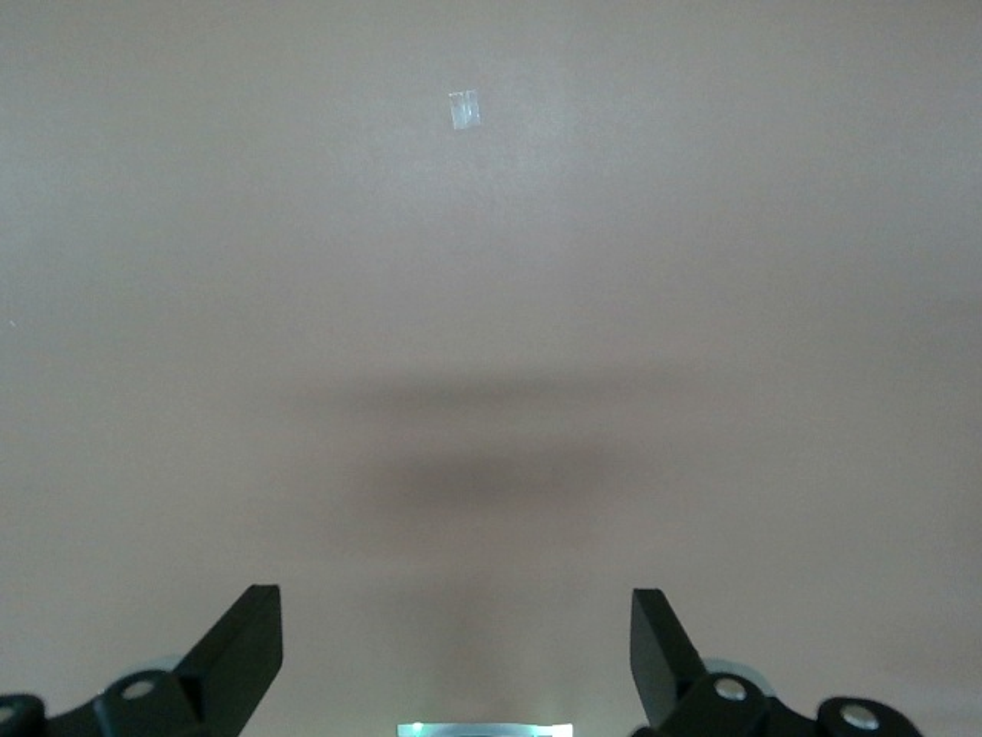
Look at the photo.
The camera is 55 cm above the table.
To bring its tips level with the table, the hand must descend 41 cm.
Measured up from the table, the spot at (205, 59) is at 0 cm.
